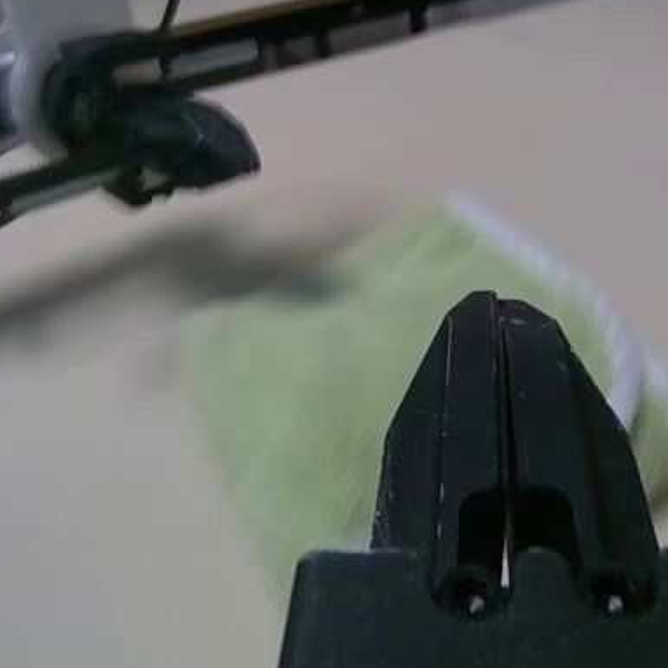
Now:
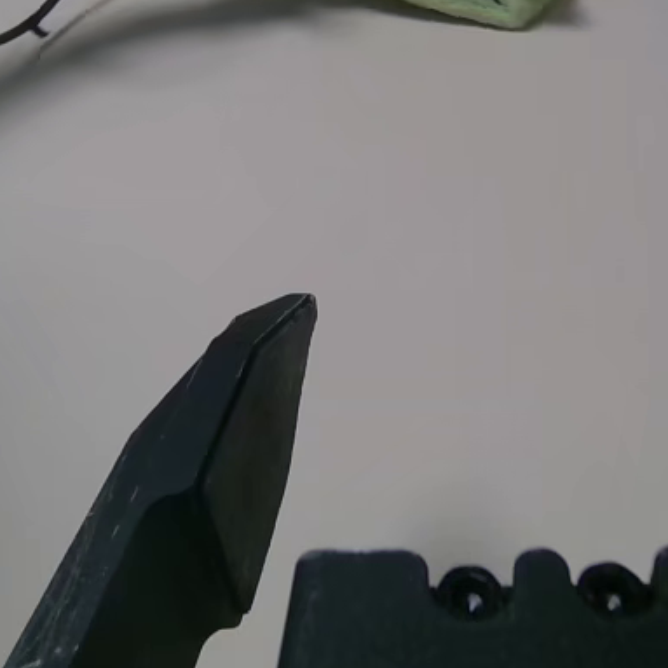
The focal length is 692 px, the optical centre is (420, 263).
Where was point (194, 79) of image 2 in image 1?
[164, 320]
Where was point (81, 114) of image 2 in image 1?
[40, 367]
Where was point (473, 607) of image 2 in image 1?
on the gripper
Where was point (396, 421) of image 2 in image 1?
out of view
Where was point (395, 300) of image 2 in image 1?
hidden
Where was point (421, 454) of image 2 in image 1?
out of view
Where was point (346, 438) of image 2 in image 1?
out of view
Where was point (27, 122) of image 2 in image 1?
out of view
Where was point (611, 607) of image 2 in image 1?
on the gripper
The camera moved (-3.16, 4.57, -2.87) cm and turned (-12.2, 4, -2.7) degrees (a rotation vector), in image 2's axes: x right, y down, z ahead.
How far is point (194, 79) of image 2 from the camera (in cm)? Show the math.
Same point in image 1: (164, 320)
Lens distortion: small
With the camera's turn undone = (164, 320) rotated by (12.2, -4, 2.7) degrees = (106, 158)
Shift in x = 106 - 194 = -88 px
Pixels from centre = 106 - 420 = -314 px
Depth = (focal length × move right - pixels from centre × move ahead) / shift = (692 × (-3.16) - (-314) × (-2.87)) / (-88) = (-2186.72 - 901.18) / (-88) = -3087.9 / (-88) = 35.1 cm
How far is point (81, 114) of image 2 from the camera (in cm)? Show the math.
Same point in image 1: (40, 367)
Lens distortion: small
With the camera's turn undone = (40, 367) rotated by (12.2, -4, 2.7) degrees = (-24, 200)
Shift in x = -24 - 81 = -105 px
Pixels from centre = -24 - 420 = -444 px
Depth = (focal length × move right - pixels from centre × move ahead) / shift = (692 × (-3.16) - (-444) × (-2.87)) / (-105) = (-2186.72 - 1274.28) / (-105) = -3461 / (-105) = 33.0 cm
